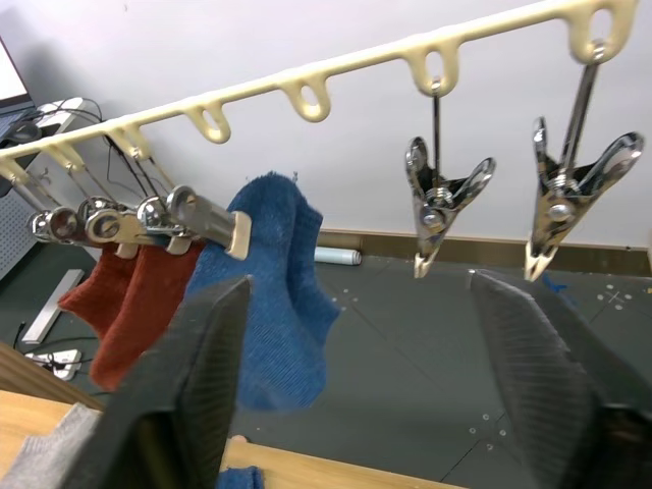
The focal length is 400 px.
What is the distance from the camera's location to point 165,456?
2.44 inches

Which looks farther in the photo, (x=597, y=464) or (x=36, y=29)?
(x=36, y=29)

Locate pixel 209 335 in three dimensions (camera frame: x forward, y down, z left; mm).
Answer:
(72, 17, 21)

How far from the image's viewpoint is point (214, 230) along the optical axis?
169 millimetres

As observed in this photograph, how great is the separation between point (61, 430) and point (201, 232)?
1.030ft

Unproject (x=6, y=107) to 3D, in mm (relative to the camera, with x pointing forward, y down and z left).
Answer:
(1006, -350, 820)

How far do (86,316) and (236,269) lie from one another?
88mm

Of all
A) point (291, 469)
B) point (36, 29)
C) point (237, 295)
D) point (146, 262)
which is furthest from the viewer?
point (36, 29)

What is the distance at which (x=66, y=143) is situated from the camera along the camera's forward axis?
19.3 centimetres

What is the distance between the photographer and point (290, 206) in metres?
0.197

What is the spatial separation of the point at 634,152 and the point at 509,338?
0.593 ft

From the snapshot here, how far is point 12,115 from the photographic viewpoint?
101.0 centimetres

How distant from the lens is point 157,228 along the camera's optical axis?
0.172 m

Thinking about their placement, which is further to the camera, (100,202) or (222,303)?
(100,202)

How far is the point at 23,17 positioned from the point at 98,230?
1.085m

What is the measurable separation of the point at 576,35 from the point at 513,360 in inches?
4.90

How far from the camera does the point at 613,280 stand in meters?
0.936

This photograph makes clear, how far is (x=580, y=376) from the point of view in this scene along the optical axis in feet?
0.206

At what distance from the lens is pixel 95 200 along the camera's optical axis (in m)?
0.178

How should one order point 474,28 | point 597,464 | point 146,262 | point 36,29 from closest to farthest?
point 597,464 < point 474,28 < point 146,262 < point 36,29

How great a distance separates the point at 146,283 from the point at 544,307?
17.6cm

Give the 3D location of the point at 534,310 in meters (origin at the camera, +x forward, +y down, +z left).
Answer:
(0.075, 0.012, -0.039)

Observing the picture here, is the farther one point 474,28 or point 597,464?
point 474,28
